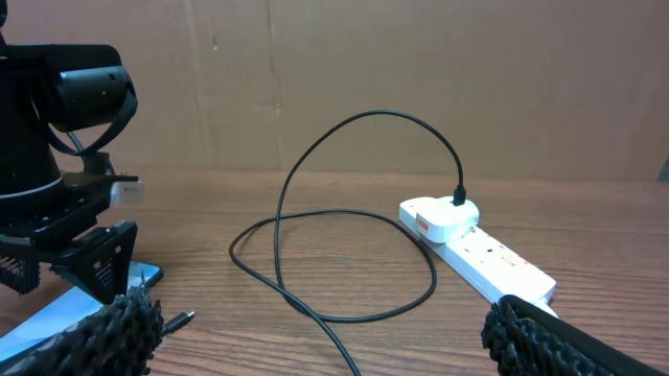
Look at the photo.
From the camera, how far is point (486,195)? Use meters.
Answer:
0.543
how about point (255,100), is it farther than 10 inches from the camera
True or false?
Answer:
true
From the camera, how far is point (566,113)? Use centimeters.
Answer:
55.3
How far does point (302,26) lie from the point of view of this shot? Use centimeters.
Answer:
54.7
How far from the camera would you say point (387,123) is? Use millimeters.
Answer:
596
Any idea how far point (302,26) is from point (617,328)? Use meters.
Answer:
0.550
